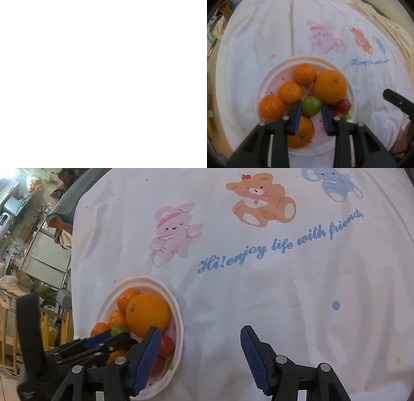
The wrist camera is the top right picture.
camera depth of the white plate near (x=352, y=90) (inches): 6
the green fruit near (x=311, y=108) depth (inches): 4
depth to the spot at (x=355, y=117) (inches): 6
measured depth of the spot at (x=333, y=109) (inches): 6
